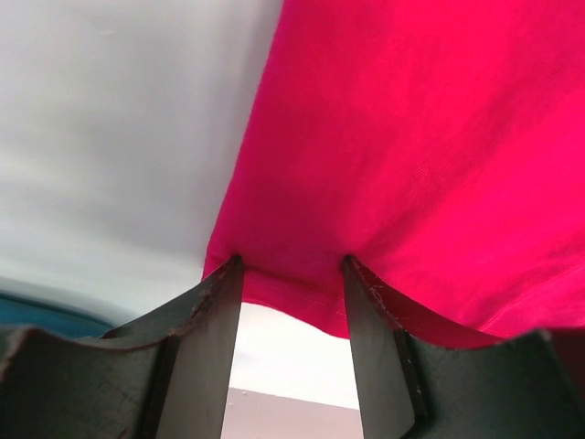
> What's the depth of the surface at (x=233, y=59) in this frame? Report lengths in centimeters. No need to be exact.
around 9 centimeters
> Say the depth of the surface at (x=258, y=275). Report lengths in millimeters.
around 167 millimeters
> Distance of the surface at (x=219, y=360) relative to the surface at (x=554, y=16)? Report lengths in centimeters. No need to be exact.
around 12 centimeters
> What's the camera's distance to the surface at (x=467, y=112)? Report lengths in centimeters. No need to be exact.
around 11 centimeters
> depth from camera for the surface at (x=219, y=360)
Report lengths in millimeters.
around 103 millimeters
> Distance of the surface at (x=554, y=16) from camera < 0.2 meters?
yes
